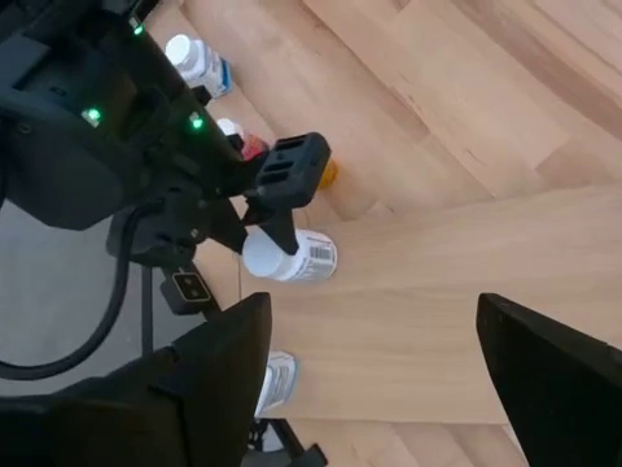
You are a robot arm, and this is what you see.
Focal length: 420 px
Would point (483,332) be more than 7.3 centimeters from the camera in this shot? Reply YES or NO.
YES

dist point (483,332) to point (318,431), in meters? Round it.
About 0.41 meters, straight-line.

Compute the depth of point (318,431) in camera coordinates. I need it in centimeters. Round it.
The depth is 46 centimeters.

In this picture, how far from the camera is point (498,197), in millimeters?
Somewhere near 412 millimeters.

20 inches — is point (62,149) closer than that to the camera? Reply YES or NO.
YES

